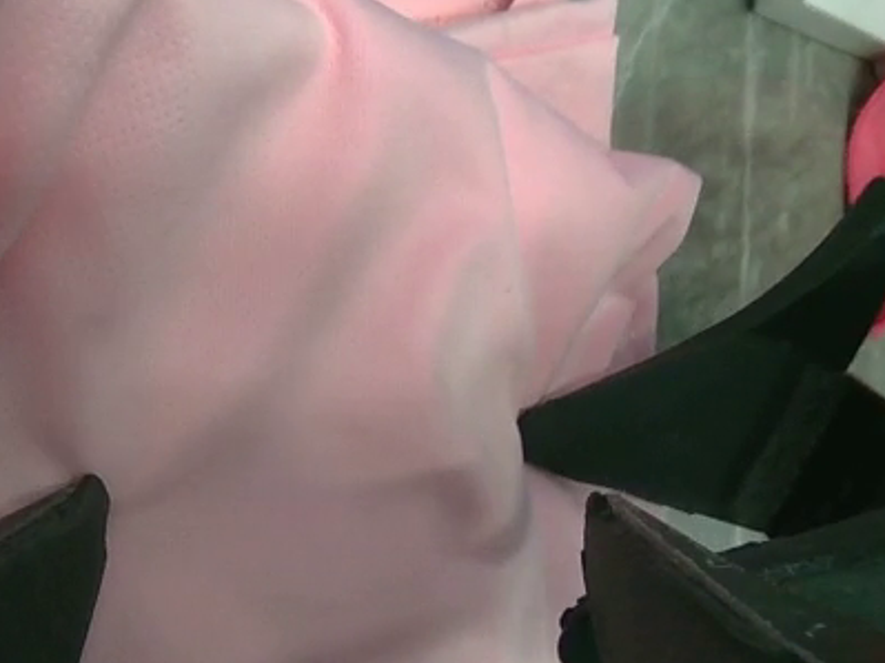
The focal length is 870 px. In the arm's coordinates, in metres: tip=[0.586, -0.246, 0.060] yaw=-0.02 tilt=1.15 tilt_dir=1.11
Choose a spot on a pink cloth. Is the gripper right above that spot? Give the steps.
Pink cloth: at (58, 178)
Spot straight below the gripper: (263, 504)
Offset right in the image ≈ -0.048 m
Offset up in the image ≈ 0.049 m
Image right, in the arm's axes = (cos(yaw), sin(yaw)) = (cos(-0.02), sin(-0.02)) = (1.000, -0.020)
Image up, in the arm's axes = (-sin(yaw), cos(yaw)) = (0.020, 1.000)
Move = offset right × image right + offset up × image up = -0.048 × (1.000, -0.020) + 0.049 × (0.020, 1.000) = (-0.047, 0.050) m
New position = tip + move = (0.586, -0.246) + (-0.047, 0.050) = (0.539, -0.196) m
Length of the move = √((-0.047)² + 0.050²) = 0.069 m
Lined up (within 0.02 m)? 0.069 ≥ 0.02, so no
